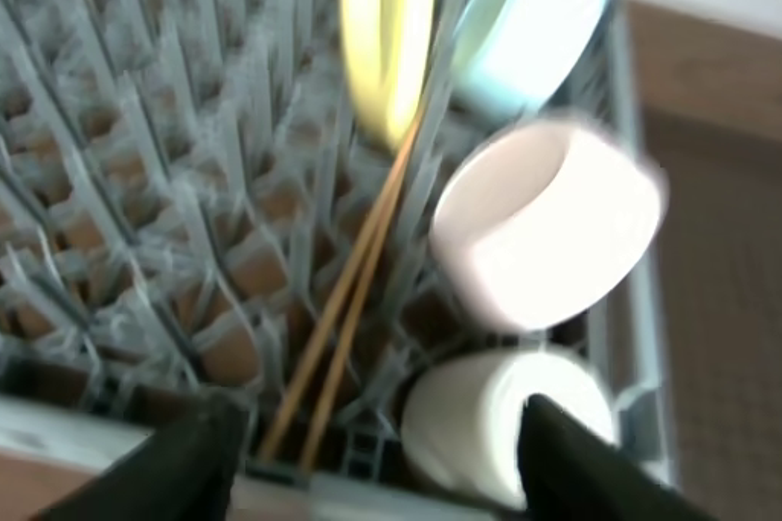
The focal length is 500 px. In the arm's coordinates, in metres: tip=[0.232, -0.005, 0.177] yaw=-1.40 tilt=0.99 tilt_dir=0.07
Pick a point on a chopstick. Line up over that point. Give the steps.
Chopstick: at (383, 210)
Where the gripper would land: (327, 471)
Offset right in the picture ≈ 0.030 m
Offset up in the picture ≈ 0.148 m
Picture right, in the arm's axes = (cos(yaw), sin(yaw)) = (cos(-1.40), sin(-1.40)) = (0.170, -0.985)
Picture up, in the arm's axes = (-sin(yaw), cos(yaw)) = (0.985, 0.170)
Move = offset right × picture right + offset up × picture up = 0.030 × (0.170, -0.985) + 0.148 × (0.985, 0.170) = (0.151, -0.004) m
Target = tip + move = (0.232, -0.005) + (0.151, -0.004) = (0.383, -0.009) m
Distance to move = √(0.151² + (-0.004)²) = 0.151 m
Lined up before moving (within 0.02 m)? 0.151 ≥ 0.02, so no
